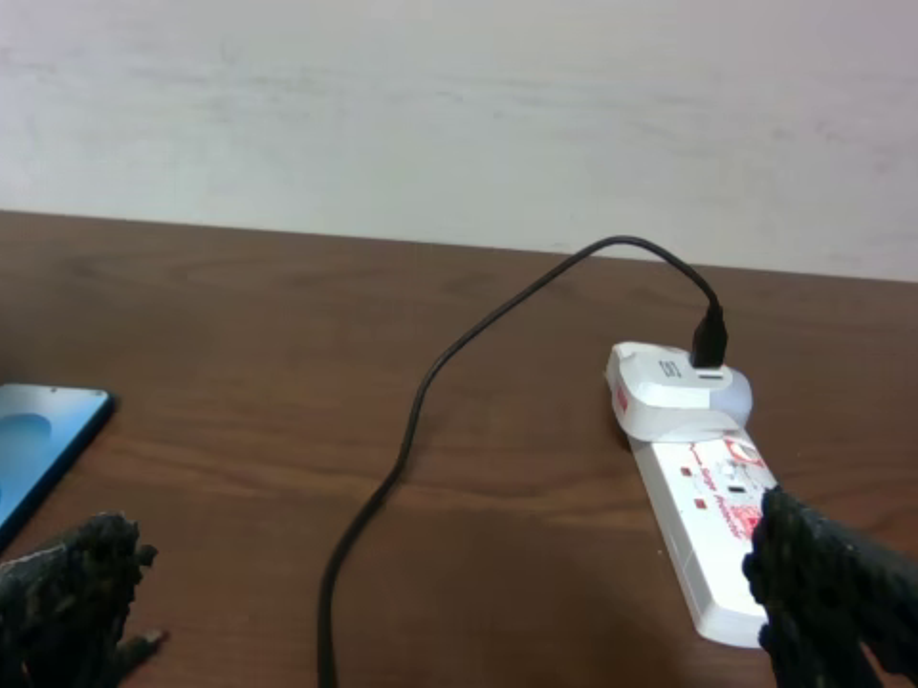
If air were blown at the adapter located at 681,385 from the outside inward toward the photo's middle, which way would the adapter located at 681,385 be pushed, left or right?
left
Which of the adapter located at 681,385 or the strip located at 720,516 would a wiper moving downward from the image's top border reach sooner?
the adapter
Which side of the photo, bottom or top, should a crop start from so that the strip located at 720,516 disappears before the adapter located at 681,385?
bottom
